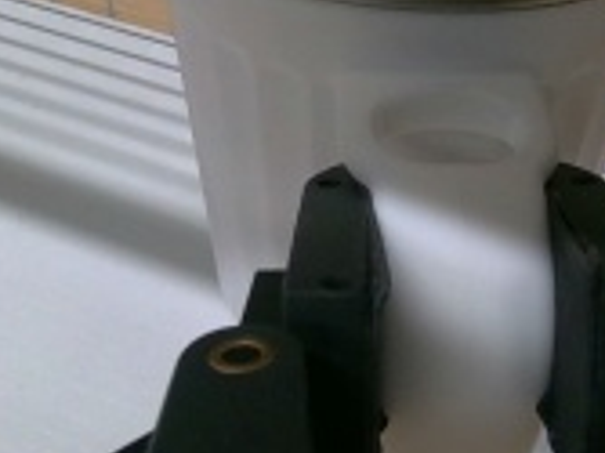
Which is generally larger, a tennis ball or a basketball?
A basketball.
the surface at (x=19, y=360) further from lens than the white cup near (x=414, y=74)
yes
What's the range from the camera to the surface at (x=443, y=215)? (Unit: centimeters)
7.7 cm
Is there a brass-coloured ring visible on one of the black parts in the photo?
Yes, there is.
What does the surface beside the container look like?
It is a pale, whitish surface with parallel lines or ridges towards the upper left.
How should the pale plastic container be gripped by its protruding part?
Firmly but gently, keeping it upright.
